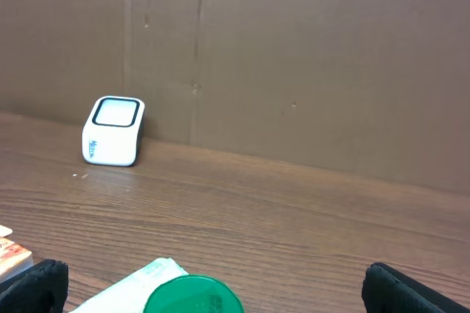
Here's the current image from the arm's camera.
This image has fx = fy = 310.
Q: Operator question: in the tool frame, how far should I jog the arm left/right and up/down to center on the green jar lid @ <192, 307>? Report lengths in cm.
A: Shift 1.6cm to the left and 9.8cm down.
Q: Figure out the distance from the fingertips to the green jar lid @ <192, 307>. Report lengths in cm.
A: 12.3cm, roughly.
